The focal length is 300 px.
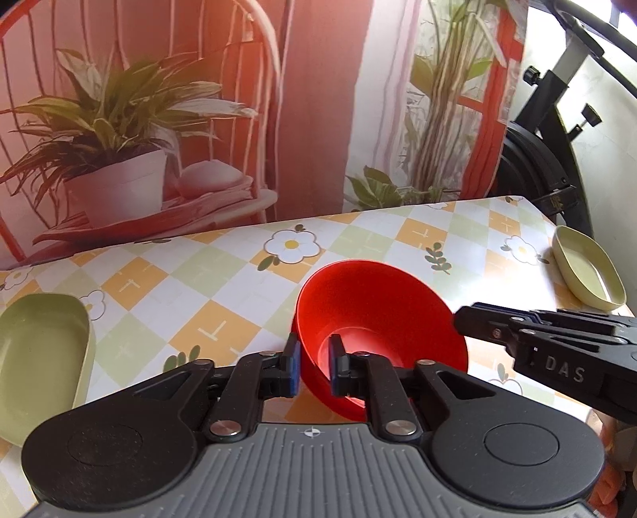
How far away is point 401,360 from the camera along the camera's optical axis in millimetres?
207

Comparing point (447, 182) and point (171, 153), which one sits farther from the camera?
point (447, 182)

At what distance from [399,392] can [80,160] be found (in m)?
0.394

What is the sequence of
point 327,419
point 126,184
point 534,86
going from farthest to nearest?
point 534,86 → point 126,184 → point 327,419

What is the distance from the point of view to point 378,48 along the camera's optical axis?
1.039 ft

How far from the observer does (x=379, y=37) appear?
0.996 ft

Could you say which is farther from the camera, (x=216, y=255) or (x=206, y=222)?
(x=206, y=222)

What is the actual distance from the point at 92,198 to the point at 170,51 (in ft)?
0.697

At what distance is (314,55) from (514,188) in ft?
2.038

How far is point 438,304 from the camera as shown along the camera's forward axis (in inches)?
7.74

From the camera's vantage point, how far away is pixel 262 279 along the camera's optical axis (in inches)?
10.99

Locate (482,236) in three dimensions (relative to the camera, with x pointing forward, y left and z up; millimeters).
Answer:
(353, -229, 45)

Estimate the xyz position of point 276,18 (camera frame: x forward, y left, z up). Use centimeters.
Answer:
(24.3, 4.0, 27.9)

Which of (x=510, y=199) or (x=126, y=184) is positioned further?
(x=510, y=199)

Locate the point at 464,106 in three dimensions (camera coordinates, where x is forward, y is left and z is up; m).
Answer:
(0.438, -0.282, 0.300)

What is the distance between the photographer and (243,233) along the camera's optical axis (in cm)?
33.0

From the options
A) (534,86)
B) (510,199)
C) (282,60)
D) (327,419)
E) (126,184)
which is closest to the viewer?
(327,419)

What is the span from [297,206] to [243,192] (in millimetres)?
96

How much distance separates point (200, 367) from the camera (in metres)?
0.090

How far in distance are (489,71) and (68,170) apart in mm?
695

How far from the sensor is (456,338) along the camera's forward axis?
179mm

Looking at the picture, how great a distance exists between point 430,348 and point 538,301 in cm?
20.6

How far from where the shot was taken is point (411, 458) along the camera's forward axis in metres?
0.049
